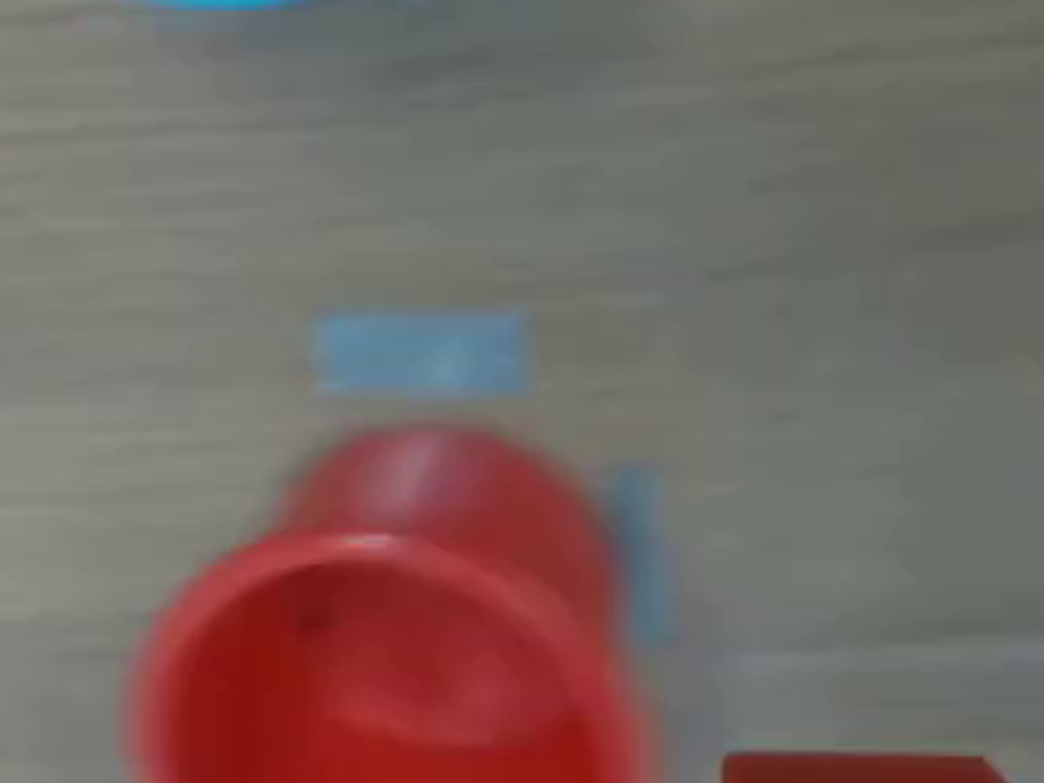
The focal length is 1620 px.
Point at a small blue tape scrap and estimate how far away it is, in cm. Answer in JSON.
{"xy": [371, 352], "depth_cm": 34.2}
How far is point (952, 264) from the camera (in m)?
0.32
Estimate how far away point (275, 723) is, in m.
0.34
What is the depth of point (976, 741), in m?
0.36
